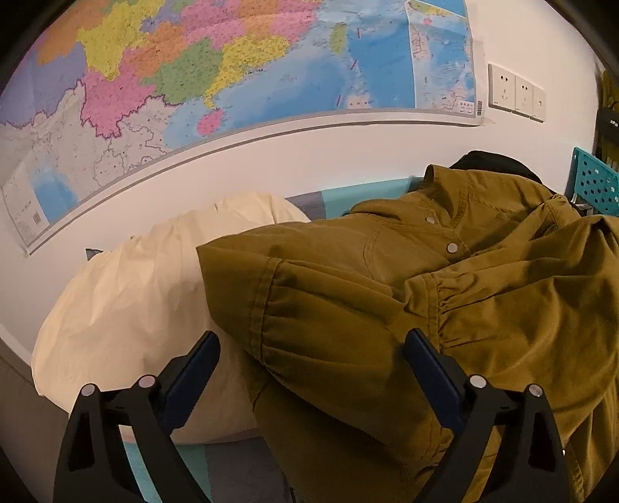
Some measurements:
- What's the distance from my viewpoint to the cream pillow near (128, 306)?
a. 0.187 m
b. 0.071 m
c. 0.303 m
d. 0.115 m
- a
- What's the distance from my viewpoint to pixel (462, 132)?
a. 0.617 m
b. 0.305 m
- b
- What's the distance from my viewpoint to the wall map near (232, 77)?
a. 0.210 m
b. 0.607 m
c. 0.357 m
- a
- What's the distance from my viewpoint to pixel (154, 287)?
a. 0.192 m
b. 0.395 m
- a
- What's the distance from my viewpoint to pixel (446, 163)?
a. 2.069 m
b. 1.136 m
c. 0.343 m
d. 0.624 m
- c
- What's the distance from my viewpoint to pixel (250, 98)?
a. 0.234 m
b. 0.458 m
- a
